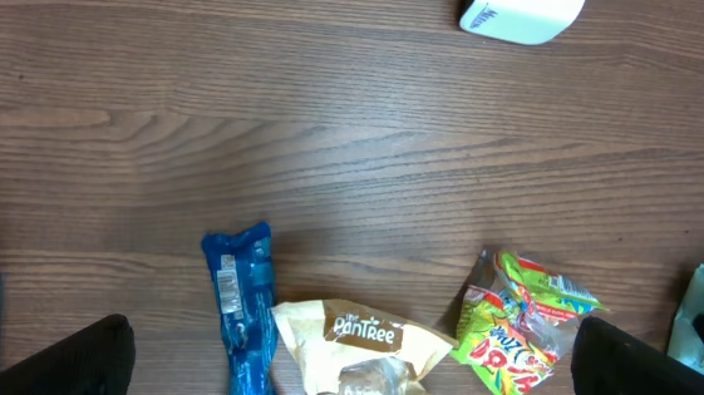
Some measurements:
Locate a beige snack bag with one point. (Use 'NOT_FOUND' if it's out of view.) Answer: 352,344
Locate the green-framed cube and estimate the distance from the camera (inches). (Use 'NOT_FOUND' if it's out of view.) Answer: NOT_FOUND
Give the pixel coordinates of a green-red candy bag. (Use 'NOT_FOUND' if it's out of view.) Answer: 521,326
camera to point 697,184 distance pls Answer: 16.7 inches
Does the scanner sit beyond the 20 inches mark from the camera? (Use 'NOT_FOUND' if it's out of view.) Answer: NOT_FOUND
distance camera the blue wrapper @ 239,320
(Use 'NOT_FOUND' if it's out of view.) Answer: 13.6 inches
